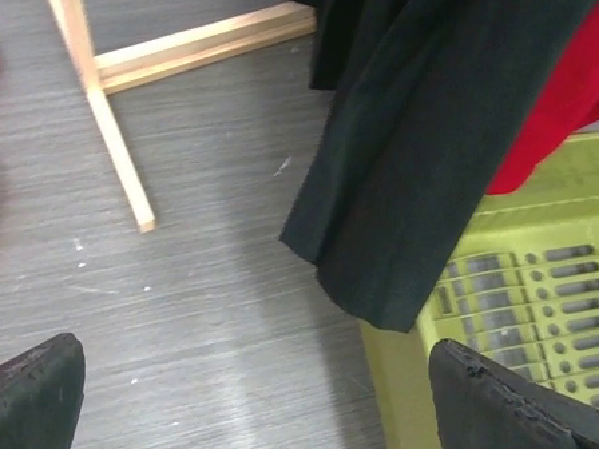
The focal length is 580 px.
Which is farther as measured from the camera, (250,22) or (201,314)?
(250,22)

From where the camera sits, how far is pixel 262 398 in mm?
450

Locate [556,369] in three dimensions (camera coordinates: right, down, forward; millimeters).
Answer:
(212, 121, 484)

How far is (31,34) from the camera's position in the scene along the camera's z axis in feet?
1.686

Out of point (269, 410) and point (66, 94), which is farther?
point (66, 94)

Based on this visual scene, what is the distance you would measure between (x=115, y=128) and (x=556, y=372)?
41.8 cm

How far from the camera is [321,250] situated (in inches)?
13.38

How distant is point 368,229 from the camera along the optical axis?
0.297m

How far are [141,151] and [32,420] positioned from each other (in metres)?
0.413

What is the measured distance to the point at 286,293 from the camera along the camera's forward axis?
0.482 metres

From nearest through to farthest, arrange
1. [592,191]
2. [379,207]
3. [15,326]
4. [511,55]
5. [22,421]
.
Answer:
[22,421], [511,55], [379,207], [15,326], [592,191]

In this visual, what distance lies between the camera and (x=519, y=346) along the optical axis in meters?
0.484

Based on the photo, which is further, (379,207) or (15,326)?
(15,326)

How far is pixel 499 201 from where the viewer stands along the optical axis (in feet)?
1.542

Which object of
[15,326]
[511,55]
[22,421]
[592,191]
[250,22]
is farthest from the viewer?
[250,22]

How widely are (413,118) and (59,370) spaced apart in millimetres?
191

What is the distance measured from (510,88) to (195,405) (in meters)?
0.329

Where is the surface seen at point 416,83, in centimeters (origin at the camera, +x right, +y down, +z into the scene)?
(5.2, -6.3, 26.6)

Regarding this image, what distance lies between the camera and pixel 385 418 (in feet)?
1.383

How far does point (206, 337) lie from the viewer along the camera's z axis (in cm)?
45.6

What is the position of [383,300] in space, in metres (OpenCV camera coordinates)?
(0.043, 0.040, 0.303)

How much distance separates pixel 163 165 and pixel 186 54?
0.334 feet

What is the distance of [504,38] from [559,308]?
1.162ft
